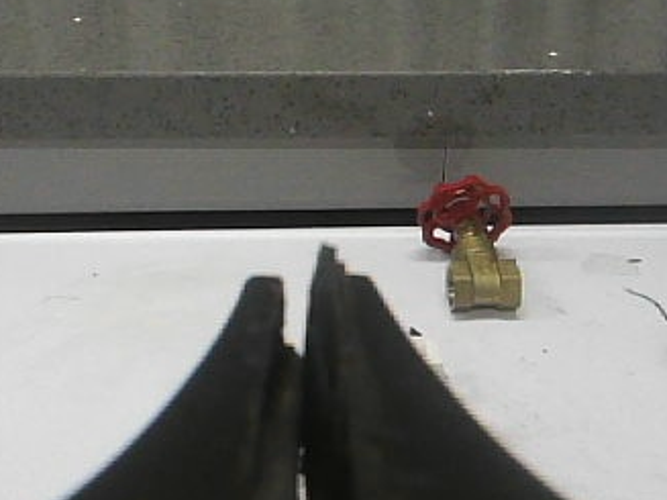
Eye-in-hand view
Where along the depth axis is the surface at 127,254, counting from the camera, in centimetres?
56.2 cm
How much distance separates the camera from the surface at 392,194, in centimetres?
59.6 cm
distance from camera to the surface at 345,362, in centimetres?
10.0 cm
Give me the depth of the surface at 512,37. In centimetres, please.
61.3 cm
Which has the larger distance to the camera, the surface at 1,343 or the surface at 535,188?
the surface at 535,188
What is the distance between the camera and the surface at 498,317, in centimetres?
51.1 cm
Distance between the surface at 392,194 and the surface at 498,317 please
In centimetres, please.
11.7 cm
